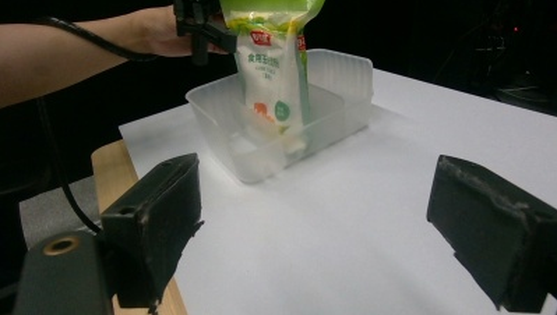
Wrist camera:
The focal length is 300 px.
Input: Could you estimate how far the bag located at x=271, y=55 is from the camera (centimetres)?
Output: 35.8 cm
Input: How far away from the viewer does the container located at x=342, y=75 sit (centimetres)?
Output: 46.2 cm
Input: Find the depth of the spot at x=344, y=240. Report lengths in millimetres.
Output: 284 mm
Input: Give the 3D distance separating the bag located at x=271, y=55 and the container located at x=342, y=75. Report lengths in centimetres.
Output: 14.8 cm
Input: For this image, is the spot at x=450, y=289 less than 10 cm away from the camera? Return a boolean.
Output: false
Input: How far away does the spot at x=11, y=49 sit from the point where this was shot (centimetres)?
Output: 36.1 cm
